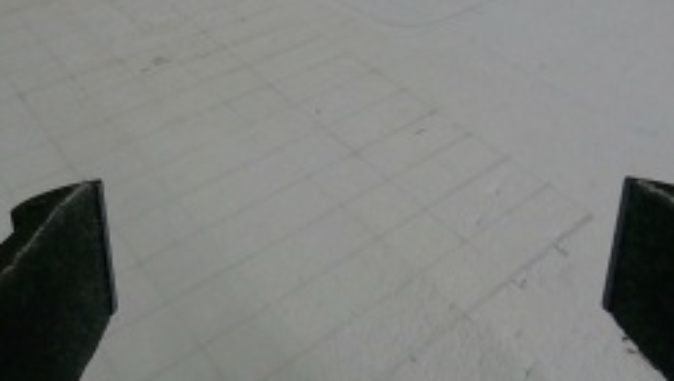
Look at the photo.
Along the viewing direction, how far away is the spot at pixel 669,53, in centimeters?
31.6 centimeters, roughly.
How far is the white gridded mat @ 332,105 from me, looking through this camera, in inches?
Roughly 10.4 inches from the viewpoint.
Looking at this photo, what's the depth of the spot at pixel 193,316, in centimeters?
18.2 centimeters, roughly.
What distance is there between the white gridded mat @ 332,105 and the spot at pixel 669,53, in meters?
Estimated: 0.182 meters.
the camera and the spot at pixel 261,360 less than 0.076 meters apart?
Nope
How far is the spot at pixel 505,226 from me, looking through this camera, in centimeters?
22.0 centimeters.
